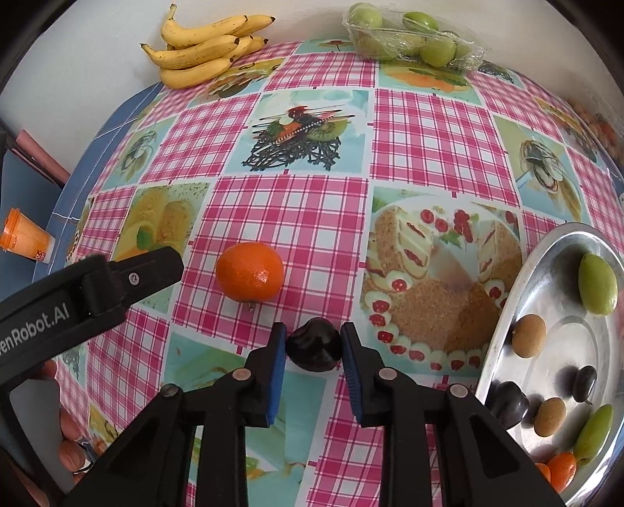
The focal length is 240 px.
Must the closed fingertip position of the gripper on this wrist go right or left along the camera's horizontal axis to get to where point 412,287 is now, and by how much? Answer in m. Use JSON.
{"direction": "right", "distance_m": 0.057}

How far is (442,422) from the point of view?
0.199 ft

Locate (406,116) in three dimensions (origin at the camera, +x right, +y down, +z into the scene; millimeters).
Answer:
(83, -132, 165)

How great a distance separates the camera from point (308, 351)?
108mm

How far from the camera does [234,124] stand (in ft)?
0.659

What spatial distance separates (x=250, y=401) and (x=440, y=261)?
123mm

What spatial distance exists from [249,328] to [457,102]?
27.2cm

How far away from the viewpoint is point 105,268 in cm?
4.5

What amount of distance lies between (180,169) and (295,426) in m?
0.237

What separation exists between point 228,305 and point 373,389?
10.4cm

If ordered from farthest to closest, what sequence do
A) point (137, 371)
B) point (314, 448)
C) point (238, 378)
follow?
1. point (137, 371)
2. point (314, 448)
3. point (238, 378)

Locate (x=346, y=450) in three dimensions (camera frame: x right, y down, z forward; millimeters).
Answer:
(20, 102, 105)

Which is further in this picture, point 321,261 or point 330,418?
point 321,261

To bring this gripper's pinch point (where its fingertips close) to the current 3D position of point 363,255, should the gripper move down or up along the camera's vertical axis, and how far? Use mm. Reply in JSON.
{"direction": "up", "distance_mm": 44}

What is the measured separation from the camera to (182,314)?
15.0 cm

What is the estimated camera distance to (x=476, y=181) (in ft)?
0.448

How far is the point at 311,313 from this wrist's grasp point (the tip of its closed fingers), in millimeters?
12

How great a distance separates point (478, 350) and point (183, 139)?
0.328 m

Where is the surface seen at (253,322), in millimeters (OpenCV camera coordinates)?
(-35, 33, 139)

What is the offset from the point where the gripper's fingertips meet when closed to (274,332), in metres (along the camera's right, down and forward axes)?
(-0.018, -0.006, -0.021)

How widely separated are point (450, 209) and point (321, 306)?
0.104 meters

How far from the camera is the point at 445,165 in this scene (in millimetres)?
145

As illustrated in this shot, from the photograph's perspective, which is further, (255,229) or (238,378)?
(255,229)

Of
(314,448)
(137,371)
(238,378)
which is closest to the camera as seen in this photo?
(238,378)

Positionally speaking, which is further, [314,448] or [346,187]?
[346,187]

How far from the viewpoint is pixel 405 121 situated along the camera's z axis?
0.535ft

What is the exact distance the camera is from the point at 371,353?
0.093m
